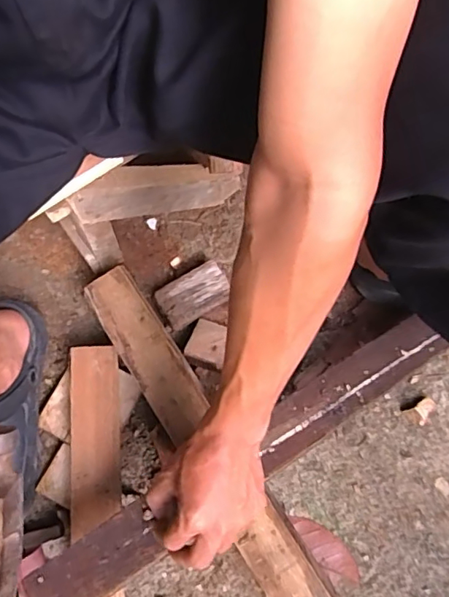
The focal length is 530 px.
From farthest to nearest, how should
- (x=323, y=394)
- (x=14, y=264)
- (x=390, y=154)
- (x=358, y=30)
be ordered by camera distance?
(x=14, y=264) → (x=323, y=394) → (x=390, y=154) → (x=358, y=30)

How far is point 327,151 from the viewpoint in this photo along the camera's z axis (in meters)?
0.281

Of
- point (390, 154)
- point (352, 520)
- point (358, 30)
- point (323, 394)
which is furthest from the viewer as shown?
point (352, 520)

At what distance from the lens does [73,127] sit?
416 mm

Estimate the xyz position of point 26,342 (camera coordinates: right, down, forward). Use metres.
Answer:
(-0.243, 0.054, 0.627)

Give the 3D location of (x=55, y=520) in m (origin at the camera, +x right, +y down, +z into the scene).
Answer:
(-0.199, 0.261, 0.607)

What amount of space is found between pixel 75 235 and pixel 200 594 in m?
0.471

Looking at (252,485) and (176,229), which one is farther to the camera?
(176,229)

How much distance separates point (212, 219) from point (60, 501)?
0.437m

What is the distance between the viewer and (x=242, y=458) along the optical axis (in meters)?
0.455

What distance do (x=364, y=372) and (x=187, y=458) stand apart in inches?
9.81

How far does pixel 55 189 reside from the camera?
1.574 ft

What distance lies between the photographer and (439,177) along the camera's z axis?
0.923 ft

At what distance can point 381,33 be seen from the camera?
0.255m

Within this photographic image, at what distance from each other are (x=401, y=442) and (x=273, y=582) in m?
0.241

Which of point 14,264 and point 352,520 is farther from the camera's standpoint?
point 14,264

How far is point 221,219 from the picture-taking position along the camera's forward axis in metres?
0.786

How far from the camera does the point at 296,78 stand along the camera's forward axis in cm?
25.7

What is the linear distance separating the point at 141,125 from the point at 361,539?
0.527m

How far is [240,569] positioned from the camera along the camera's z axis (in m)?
0.613

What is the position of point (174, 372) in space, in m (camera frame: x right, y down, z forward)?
(-0.060, 0.086, 0.613)

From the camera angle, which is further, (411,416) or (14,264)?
(14,264)

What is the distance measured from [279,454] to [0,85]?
427mm
